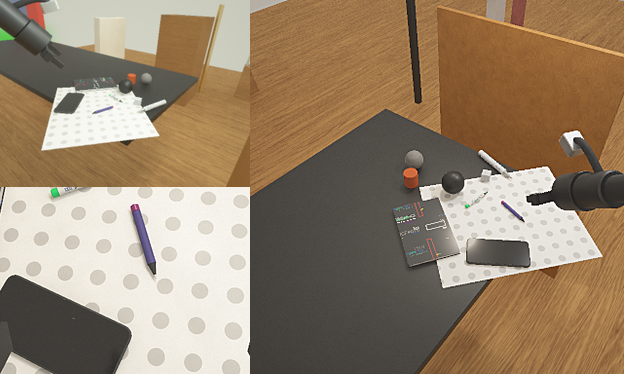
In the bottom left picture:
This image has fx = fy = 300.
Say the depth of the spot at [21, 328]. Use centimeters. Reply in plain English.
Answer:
It's roughly 32.5 cm from the lens.
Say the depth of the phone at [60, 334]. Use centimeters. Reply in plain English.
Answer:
It's roughly 31.9 cm from the lens.
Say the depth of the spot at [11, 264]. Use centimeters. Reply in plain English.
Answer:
It's roughly 35.3 cm from the lens.
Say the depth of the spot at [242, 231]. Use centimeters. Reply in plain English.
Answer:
It's roughly 33.9 cm from the lens.
